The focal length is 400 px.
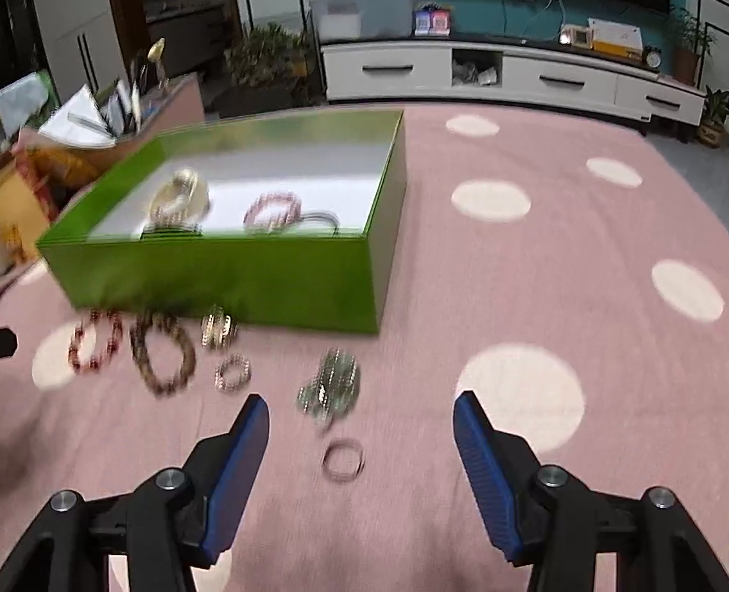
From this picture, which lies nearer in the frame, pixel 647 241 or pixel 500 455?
pixel 500 455

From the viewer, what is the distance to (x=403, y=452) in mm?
184

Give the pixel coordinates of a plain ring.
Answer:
(343,460)

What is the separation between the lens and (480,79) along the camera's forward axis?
1650 millimetres

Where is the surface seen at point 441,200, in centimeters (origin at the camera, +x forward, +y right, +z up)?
(34.8, 7.0, 8.7)

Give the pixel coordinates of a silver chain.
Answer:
(330, 383)

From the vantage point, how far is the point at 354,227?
1.061 feet

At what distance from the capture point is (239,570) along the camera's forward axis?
0.142 m

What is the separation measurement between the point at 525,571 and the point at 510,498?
0.351ft

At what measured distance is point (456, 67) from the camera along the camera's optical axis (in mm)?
1630

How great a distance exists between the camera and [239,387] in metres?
0.218

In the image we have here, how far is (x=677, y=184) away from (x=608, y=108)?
165.3cm

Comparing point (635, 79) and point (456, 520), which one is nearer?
point (456, 520)

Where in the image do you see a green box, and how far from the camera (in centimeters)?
(239,276), 21.9 centimeters

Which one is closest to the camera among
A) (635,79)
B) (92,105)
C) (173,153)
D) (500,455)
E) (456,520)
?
(500,455)

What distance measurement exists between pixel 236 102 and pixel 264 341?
1.789 m

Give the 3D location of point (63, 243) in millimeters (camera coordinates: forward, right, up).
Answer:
(228, -222, 40)

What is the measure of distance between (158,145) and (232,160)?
9.5 cm

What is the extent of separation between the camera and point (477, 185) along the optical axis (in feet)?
1.195

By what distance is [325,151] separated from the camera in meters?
0.371
